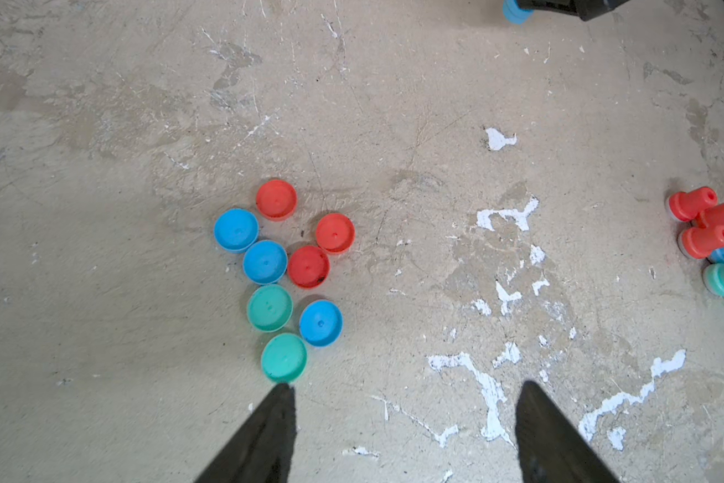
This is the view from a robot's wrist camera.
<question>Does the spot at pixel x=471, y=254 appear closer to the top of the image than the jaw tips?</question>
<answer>Yes.</answer>
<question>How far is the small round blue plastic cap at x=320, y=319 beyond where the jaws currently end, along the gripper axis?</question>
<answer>Close to 0.112 meters.</answer>
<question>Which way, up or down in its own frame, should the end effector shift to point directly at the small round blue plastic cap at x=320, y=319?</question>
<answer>It's down in the gripper's frame.</answer>
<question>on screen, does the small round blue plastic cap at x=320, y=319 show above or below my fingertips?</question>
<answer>In the frame, the small round blue plastic cap at x=320, y=319 is above the fingertips.</answer>
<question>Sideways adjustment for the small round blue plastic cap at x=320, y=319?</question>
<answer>Just about 0.055 meters to the left.</answer>
